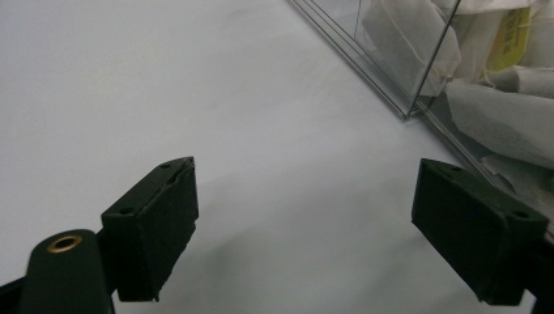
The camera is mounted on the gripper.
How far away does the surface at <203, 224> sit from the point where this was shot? 121 mm
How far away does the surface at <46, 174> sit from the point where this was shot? 141 mm
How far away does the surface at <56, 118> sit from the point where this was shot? 164 mm
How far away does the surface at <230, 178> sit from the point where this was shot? 133 mm
